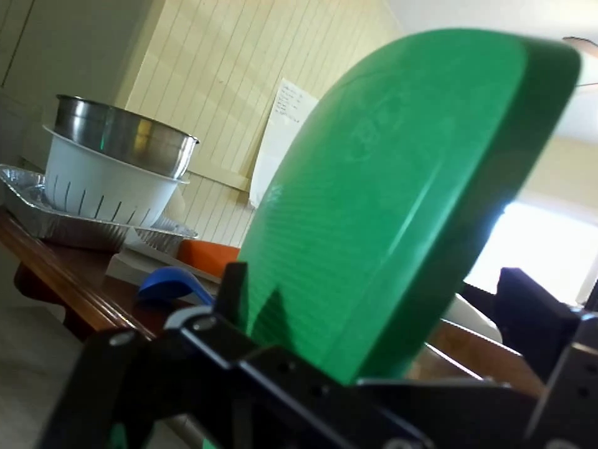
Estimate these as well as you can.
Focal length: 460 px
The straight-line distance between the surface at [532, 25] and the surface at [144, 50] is two hundred fifty-nine centimetres.
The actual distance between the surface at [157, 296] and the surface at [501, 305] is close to fifty-three centimetres.
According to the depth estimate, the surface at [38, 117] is one hundred nine centimetres from the camera.
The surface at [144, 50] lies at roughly ninety-eight centimetres from the camera.
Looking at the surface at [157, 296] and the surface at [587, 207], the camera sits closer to the surface at [157, 296].
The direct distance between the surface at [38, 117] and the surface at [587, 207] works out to four hundred thirty-five centimetres.
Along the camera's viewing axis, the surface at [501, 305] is sixteen centimetres out.
